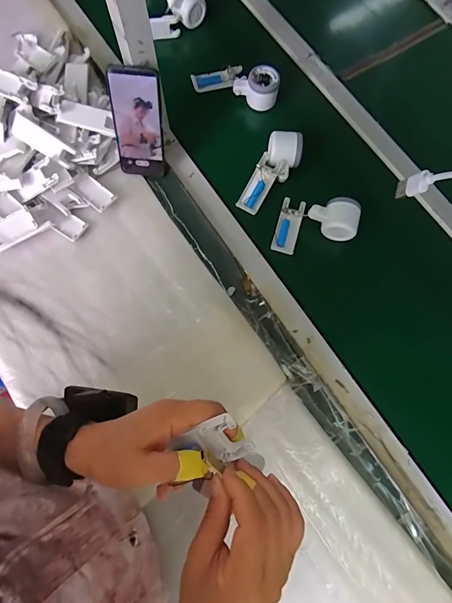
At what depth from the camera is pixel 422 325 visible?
80.0cm

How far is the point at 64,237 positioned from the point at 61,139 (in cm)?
15.9

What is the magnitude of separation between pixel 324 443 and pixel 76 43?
0.86 metres

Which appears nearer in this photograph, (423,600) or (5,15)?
(423,600)

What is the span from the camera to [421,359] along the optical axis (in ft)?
2.57

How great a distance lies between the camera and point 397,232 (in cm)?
79.9

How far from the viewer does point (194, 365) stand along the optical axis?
539 mm

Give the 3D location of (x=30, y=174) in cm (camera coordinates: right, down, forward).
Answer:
(-31.7, -20.6, 56.0)

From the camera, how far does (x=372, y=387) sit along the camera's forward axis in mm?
815

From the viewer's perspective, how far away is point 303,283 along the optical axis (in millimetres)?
883

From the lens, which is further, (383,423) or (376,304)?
(376,304)

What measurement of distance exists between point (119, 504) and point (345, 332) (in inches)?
25.06

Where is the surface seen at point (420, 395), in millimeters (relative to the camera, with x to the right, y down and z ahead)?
(424, 205, 754)

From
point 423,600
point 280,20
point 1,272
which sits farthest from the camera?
point 280,20

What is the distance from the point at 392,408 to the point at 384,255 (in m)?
0.35

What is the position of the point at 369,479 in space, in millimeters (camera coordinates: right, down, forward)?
(209, 260, 506)

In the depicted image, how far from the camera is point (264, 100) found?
0.66 metres

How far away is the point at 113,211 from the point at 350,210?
0.40 meters

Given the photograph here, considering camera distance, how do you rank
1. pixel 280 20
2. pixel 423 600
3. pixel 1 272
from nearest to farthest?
pixel 423 600 → pixel 1 272 → pixel 280 20

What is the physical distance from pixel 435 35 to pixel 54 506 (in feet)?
3.43

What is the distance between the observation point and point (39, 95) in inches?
21.49

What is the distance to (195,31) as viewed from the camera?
73.0 centimetres

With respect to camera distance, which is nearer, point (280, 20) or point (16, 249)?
point (16, 249)
